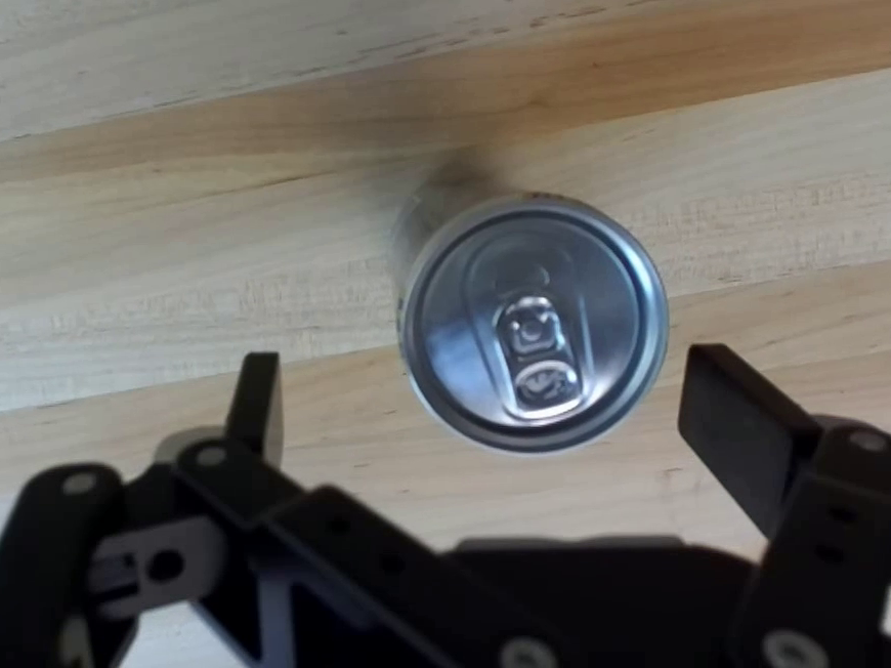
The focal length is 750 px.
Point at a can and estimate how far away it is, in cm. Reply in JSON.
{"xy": [532, 295], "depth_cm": 15.2}
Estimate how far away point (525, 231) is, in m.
0.148
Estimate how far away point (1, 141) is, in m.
0.268
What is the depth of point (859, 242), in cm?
26.3
